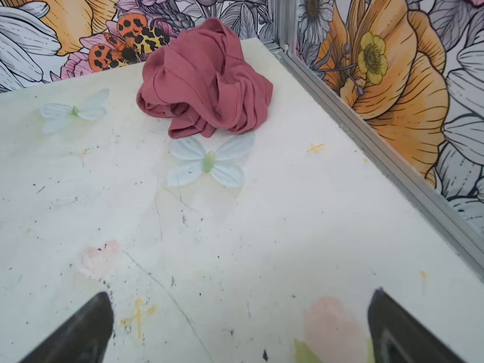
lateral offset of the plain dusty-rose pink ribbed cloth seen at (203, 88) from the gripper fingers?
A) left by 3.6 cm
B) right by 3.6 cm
A
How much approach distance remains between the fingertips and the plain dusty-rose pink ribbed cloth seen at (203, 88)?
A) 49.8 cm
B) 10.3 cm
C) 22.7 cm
C
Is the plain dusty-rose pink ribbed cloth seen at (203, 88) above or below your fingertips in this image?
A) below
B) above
B
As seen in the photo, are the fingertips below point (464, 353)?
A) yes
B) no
B
